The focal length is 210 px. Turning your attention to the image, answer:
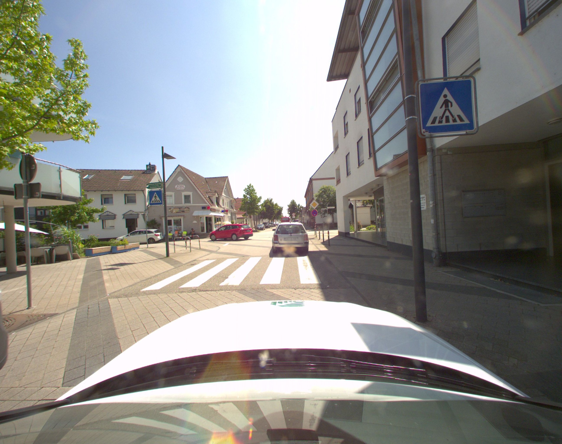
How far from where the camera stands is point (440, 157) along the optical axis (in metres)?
5.73

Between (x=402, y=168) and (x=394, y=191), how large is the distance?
0.96 m

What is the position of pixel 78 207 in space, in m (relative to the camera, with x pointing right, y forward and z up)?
(-13.42, 13.64, 0.85)

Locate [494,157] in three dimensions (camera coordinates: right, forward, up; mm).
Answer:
(5649, 5661, 1676)

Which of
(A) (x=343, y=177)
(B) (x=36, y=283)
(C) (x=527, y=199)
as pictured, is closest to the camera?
(B) (x=36, y=283)

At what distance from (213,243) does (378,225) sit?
1243 centimetres

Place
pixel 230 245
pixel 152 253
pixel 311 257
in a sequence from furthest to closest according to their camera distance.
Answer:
pixel 230 245
pixel 152 253
pixel 311 257

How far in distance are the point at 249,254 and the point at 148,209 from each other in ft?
71.9

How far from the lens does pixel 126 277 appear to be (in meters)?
6.63

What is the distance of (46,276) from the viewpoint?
2.06 meters

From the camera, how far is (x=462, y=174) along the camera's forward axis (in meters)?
5.71

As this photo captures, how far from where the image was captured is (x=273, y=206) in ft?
215

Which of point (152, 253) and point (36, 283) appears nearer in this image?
point (36, 283)

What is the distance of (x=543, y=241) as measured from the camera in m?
5.62

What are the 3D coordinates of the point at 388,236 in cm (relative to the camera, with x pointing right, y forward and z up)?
(438, 888, -66)

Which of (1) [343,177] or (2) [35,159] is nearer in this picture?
(2) [35,159]

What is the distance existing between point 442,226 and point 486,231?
1178mm

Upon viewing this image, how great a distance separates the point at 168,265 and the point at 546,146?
41.1ft

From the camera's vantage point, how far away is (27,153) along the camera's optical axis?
14.8ft

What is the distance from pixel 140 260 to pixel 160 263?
1815 millimetres

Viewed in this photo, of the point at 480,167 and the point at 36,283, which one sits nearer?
the point at 36,283

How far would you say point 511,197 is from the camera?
18.6 ft

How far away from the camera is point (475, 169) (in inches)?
224
